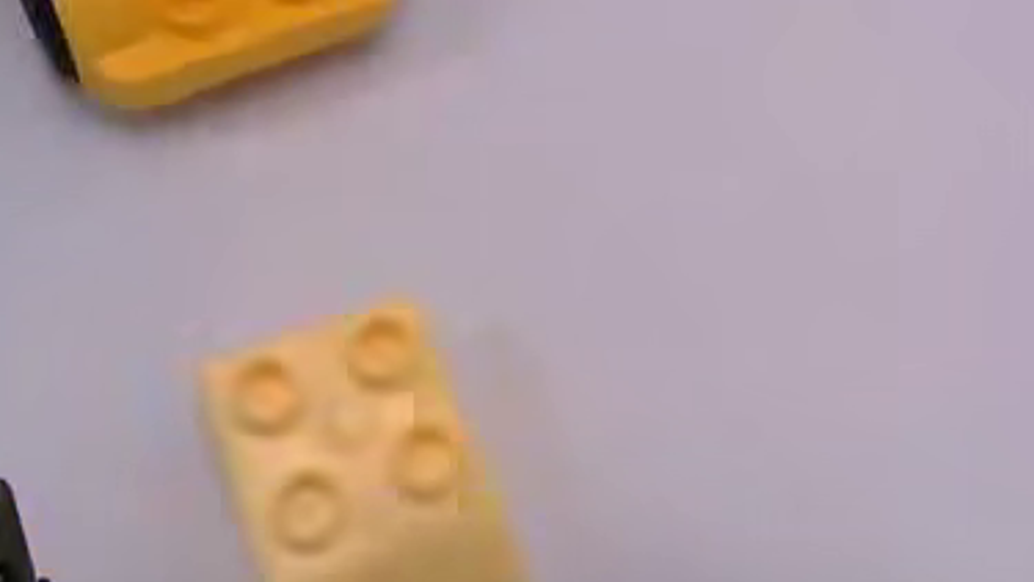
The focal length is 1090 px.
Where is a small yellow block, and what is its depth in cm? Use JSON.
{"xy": [370, 511], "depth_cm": 13.9}
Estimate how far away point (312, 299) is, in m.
0.17
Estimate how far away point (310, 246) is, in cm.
17.7
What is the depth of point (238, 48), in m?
0.17
